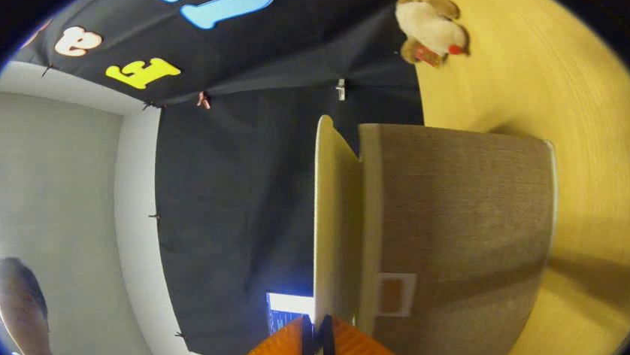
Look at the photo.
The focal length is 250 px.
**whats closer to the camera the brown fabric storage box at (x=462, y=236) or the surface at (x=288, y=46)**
Pretty sure it's the brown fabric storage box at (x=462, y=236).

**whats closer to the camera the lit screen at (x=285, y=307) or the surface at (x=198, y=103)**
Pretty sure it's the lit screen at (x=285, y=307).

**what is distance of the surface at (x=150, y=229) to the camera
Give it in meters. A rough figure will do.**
1.38 m, roughly.

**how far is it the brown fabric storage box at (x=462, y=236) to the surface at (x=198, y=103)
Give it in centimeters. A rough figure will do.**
144 cm

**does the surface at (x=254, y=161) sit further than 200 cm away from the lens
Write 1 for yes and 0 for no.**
0

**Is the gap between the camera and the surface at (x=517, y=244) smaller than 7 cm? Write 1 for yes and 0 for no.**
0

